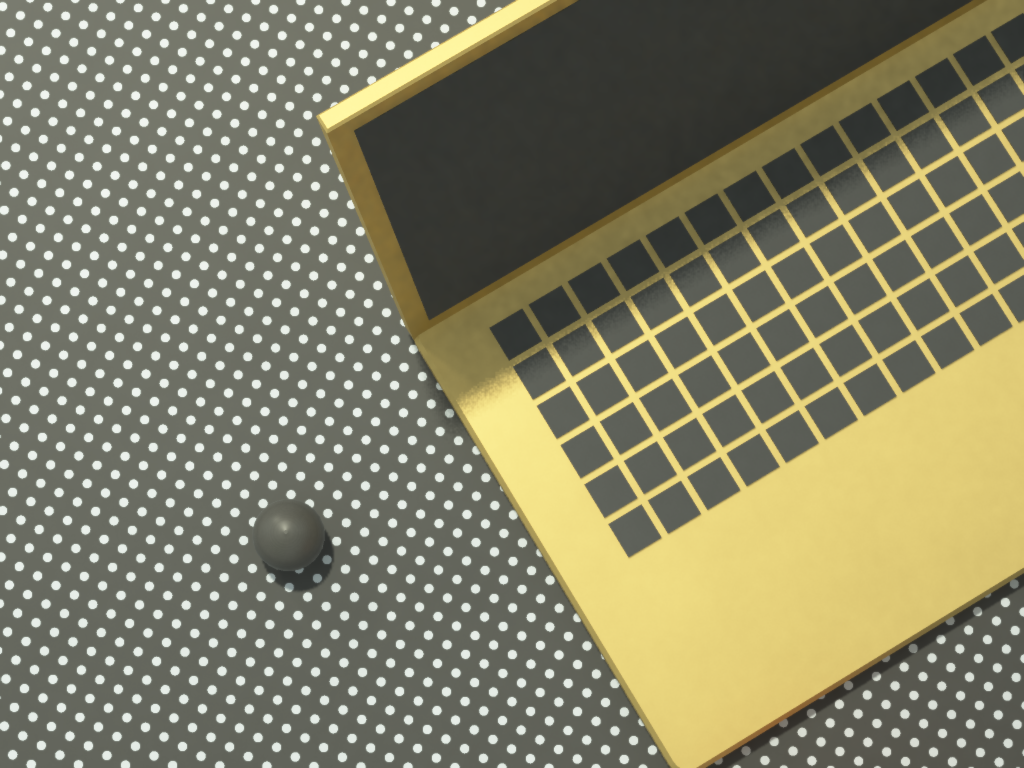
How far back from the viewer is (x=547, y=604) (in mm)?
1045

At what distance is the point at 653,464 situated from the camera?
1.040 meters

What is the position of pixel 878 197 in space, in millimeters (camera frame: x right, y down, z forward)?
(153, -78, 1058)

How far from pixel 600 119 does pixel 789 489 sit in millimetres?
181

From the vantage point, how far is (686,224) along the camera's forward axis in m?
1.056

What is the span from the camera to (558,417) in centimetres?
104.3

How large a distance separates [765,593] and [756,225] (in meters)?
0.153

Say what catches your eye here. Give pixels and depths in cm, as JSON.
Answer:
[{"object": "ball", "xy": [288, 535], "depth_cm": 101.8}]

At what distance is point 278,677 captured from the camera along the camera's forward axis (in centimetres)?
103.9

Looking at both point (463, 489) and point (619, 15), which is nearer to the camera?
point (619, 15)

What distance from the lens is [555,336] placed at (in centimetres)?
104.8

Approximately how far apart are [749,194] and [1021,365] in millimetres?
133

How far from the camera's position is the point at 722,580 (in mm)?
1035

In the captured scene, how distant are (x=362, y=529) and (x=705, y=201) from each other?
0.649 feet

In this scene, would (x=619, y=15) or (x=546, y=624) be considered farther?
(x=546, y=624)

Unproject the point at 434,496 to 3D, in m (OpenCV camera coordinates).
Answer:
(-0.032, 0.047, 1.051)

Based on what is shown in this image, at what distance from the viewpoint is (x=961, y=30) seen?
3.506 ft

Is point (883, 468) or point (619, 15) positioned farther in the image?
point (883, 468)
